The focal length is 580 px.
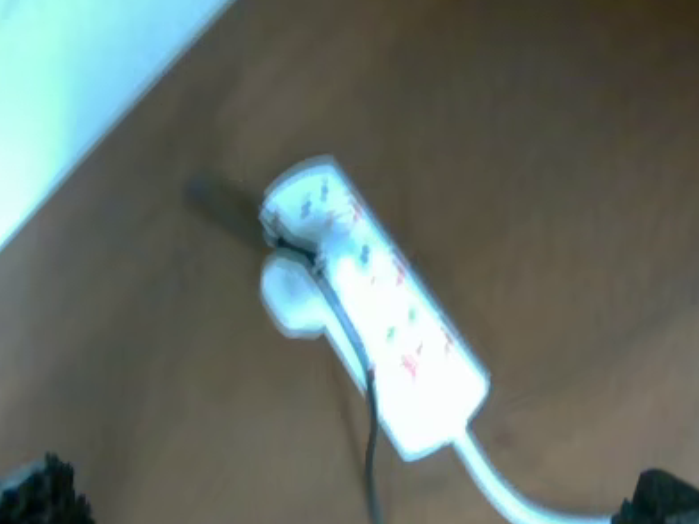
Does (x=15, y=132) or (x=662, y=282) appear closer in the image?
(x=662, y=282)

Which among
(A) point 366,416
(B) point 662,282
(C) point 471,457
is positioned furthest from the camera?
(A) point 366,416

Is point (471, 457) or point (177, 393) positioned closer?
point (471, 457)

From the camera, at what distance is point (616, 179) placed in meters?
0.36

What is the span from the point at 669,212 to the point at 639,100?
0.245ft

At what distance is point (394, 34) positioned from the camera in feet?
1.45

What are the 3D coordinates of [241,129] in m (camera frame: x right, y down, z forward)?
(-0.089, -0.110, 0.485)

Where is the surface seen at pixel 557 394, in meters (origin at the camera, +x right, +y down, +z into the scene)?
(0.127, 0.081, 0.347)

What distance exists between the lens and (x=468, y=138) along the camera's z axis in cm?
40.3

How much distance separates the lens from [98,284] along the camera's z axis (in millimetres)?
519

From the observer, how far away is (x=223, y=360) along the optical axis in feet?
1.48

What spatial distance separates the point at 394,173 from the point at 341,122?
0.06 meters

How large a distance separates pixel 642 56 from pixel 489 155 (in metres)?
0.11

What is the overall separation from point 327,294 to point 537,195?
0.15m

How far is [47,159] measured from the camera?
1.762ft

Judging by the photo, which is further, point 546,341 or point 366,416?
point 366,416

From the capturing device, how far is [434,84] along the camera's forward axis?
1.382ft

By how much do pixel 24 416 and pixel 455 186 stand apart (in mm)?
438

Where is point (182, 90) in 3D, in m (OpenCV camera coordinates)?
(-0.148, -0.153, 0.520)

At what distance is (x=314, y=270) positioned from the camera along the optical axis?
14.44 inches

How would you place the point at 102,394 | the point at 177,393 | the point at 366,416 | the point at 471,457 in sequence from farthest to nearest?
the point at 102,394, the point at 177,393, the point at 366,416, the point at 471,457

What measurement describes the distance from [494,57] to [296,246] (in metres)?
0.19

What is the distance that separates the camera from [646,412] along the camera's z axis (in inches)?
12.84
